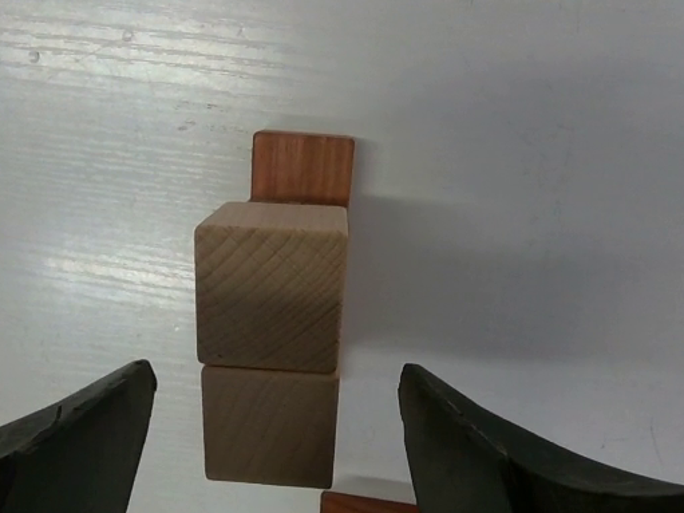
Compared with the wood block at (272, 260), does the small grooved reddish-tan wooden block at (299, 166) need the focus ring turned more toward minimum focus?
no
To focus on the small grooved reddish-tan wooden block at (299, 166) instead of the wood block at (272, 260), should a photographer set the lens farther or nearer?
farther
